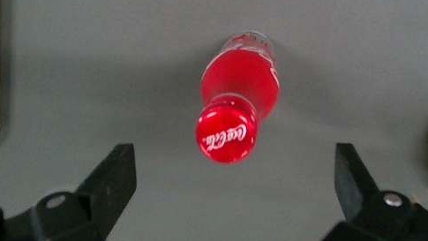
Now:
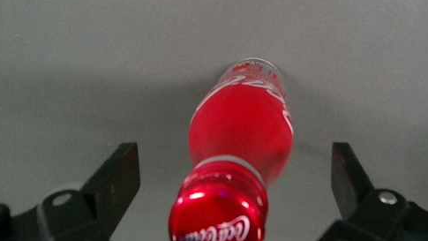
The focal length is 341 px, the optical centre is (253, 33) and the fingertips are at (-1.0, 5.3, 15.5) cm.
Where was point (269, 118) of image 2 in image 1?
[260, 74]
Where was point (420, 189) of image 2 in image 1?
[387, 135]
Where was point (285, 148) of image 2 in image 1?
[272, 96]
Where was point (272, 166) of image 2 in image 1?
[262, 105]
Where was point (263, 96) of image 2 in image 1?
[256, 58]
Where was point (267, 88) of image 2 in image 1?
[259, 52]
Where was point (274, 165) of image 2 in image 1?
[264, 107]
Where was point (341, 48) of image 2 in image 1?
[322, 22]
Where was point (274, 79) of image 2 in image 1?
[265, 47]
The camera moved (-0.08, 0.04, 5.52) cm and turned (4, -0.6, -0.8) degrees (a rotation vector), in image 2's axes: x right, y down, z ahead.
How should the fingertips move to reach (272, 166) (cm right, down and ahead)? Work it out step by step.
In image 1: (262, 105)
Lens distortion: small
Corrected for the turn = (262, 105) rotated by (-4, 0.6, 0.8) degrees = (265, 130)
Parallax in y = 130 − 166 = -36 px
Pixels from centre = 130 − 33 = 97 px
Depth = (focal length × move down − pixels from centre × move ahead) / parallax = (341 × 0.04 − 97 × 5.52) / (-36) = (13.64 − 535.44) / (-36) = -521.8 / (-36) = 14.5 cm
Right of the camera = (x − centre x) × depth / focal length = (272 − 253) × 14.5 / 341 = 0.8 cm
Down from the camera = (y − centre y) × depth / focal length = (166 − 33) × 14.5 / 341 = 5.7 cm
From the fingertips = (right, down, depth) − fingertips = (0.8, 5.7, 14.5) − (-1.0, 5.3, 15.5) = (1.8, 0.4, -1.0) cm
Between the fingers? yes
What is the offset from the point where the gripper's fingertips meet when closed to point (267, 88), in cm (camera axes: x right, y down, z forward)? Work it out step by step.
In image 1: (259, 52)
Lens distortion: small
Corrected for the turn = (259, 52) rotated by (-4, 0.6, 0.8) degrees = (262, 76)
Parallax in y = 76 − 88 = -12 px
Pixels from centre = 76 − 33 = 43 px
Depth = (focal length × move down − pixels from centre × move ahead) / parallax = (341 × 0.04 − 43 × 5.52) / (-12) = (13.64 − 237.36) / (-12) = -223.72 / (-12) = 18.6 cm
Right of the camera = (x − centre x) × depth / focal length = (267 − 253) × 18.6 / 341 = 0.8 cm
Down from the camera = (y − centre y) × depth / focal length = (88 − 33) × 18.6 / 341 = 3.0 cm
From the fingertips = (right, down, depth) − fingertips = (0.8, 3.0, 18.6) − (-1.0, 5.3, 15.5) = (1.8, -2.3, 3.1) cm
Between the fingers? no
